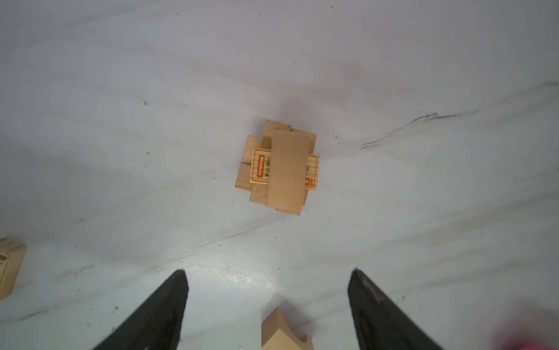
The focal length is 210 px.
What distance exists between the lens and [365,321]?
86 mm

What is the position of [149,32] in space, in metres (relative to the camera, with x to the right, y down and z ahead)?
(-0.143, -0.147, 0.210)

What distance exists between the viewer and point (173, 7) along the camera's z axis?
0.209m

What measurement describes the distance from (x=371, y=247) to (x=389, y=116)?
0.147 m

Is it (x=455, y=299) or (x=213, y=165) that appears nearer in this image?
(x=213, y=165)

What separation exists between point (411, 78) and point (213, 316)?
0.351 metres

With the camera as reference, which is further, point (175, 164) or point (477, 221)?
point (477, 221)

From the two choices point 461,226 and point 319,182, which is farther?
point 461,226

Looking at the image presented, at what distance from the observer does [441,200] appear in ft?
0.854

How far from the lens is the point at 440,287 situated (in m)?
0.273

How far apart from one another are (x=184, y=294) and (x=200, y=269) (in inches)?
6.69

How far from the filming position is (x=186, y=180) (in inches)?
9.12

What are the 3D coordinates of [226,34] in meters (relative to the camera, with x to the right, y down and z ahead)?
(-0.060, -0.146, 0.217)

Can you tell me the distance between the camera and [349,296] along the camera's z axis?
0.102 metres

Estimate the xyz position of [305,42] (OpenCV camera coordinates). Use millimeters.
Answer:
(29, -139, 226)

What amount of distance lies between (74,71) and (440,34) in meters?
0.412

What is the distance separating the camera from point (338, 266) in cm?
25.9

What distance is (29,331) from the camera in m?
0.236

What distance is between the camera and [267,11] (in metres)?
0.219

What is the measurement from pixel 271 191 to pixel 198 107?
0.133 m

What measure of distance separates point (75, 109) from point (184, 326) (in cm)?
26.8
